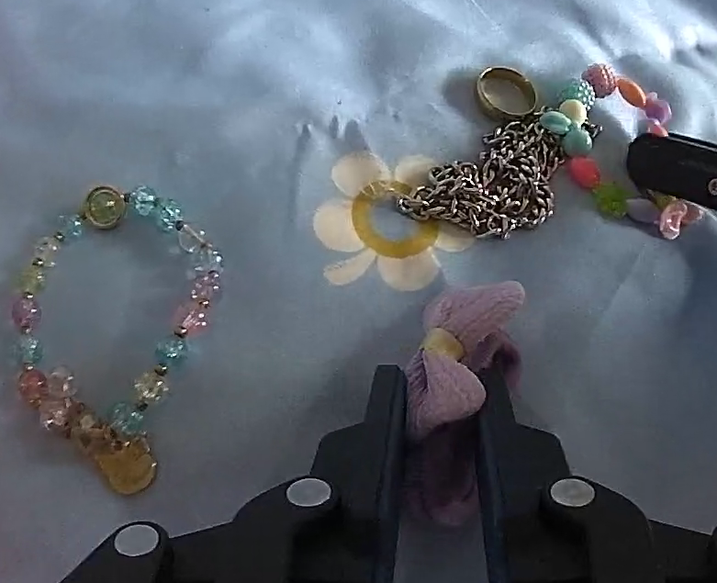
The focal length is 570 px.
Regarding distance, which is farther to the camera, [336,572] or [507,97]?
[507,97]

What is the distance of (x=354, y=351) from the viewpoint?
0.137m

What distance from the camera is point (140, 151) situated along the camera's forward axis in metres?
0.155

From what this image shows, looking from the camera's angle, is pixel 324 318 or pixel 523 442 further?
pixel 324 318

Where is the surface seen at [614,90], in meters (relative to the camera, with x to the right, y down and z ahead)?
(0.094, -0.074, 0.185)

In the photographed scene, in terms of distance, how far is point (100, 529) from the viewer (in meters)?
0.108

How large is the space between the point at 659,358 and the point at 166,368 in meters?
0.128

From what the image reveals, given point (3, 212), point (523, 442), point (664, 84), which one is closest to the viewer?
point (523, 442)

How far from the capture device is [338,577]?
0.238 feet

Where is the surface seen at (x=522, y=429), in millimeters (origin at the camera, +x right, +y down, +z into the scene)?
(29, 25, 97)

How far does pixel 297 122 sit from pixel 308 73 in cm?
2.1

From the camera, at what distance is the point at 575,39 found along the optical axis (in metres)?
0.204

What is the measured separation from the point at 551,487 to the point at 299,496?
38 millimetres

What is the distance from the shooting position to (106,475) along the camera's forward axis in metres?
0.114

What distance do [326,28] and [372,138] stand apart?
0.051 m

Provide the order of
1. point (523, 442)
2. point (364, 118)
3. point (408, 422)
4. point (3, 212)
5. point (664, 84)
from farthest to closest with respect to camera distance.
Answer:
point (664, 84) → point (364, 118) → point (3, 212) → point (408, 422) → point (523, 442)

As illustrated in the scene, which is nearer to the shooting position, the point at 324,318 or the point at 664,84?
the point at 324,318

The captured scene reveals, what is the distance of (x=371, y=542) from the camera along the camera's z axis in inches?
3.04

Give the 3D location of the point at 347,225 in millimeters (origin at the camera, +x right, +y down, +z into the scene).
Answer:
(-3, -18, 154)

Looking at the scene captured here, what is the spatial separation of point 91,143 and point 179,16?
0.200 feet

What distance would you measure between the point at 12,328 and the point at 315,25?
0.461 ft

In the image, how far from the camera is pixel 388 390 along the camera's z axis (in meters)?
0.114

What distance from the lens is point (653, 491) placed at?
0.392 feet
